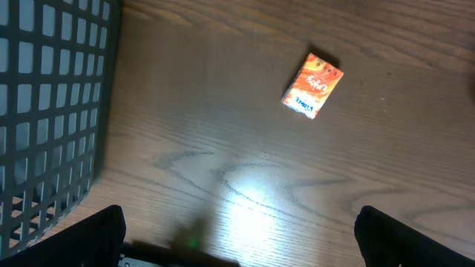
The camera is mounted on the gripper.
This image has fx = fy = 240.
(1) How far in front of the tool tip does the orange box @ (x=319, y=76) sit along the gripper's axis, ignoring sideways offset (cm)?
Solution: 24.5cm
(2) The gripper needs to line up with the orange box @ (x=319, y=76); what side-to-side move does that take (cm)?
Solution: Right by 10.5cm
